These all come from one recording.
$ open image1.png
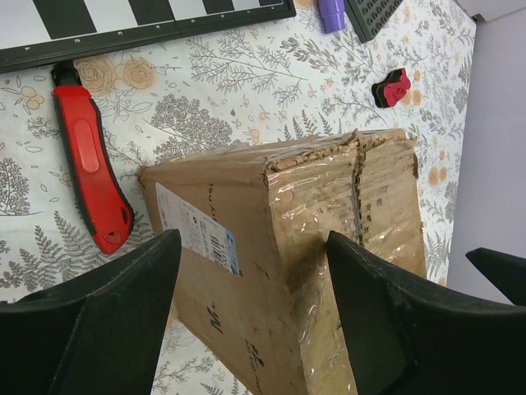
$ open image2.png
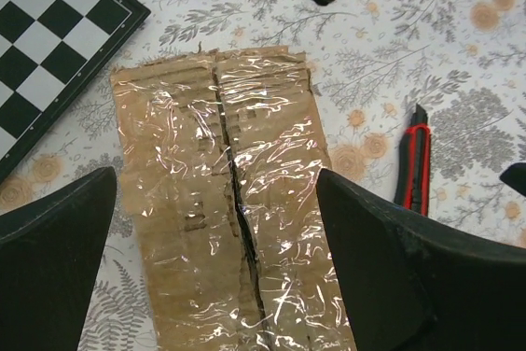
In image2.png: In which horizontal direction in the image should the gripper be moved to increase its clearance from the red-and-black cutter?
Left
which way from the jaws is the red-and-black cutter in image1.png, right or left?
Left
